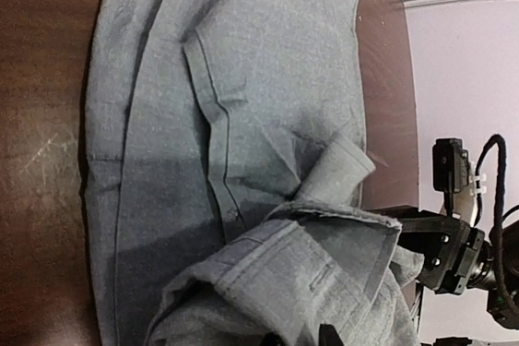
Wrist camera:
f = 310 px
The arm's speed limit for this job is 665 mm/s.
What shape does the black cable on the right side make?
It bends into a curved arch, like a hook.
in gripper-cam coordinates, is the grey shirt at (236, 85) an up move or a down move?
up
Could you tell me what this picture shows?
A grey-blue garment lies partly folded and bunched up on a brown wooden surface, with black robotic equipment reaching in from the right.
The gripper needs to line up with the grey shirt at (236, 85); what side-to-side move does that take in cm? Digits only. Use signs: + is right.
-3.2
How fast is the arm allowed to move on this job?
It may move at up to 665 mm/s.
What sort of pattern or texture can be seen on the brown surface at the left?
It has a dark wood-grain look with some pale scuff marks.
